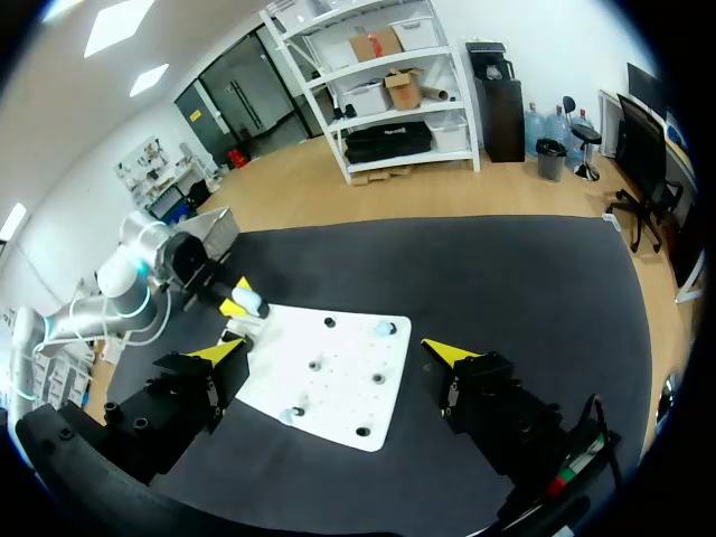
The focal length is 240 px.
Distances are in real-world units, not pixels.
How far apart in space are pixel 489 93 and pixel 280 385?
77.99 inches

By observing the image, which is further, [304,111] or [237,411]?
[304,111]

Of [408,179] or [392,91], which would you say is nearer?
[392,91]

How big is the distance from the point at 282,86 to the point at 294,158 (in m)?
1.288

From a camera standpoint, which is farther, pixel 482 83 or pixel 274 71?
pixel 274 71

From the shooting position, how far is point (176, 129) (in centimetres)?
327.8

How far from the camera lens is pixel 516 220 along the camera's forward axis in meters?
0.295

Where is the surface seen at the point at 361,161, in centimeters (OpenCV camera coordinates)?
(16.3, -87.2, 193.9)

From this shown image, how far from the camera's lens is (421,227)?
36.5 cm

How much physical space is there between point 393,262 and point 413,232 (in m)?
0.067

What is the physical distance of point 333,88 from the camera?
1.745 meters

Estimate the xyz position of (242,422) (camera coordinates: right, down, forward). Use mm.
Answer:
(-138, 220, 247)

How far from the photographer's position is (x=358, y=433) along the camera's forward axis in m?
0.196

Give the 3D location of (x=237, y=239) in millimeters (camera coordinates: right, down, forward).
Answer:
(-275, -56, 574)

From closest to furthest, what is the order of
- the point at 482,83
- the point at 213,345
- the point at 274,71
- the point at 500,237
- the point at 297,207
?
the point at 500,237 < the point at 213,345 < the point at 482,83 < the point at 297,207 < the point at 274,71

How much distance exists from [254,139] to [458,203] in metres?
3.807

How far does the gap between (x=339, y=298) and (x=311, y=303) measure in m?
0.044

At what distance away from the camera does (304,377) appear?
0.868 ft

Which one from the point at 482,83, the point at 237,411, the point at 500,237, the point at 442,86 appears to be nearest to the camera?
the point at 237,411

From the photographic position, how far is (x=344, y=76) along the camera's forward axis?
5.299ft

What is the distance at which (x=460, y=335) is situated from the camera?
23.4 cm

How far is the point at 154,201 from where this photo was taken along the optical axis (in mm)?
2892

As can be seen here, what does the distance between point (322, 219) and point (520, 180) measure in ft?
5.248
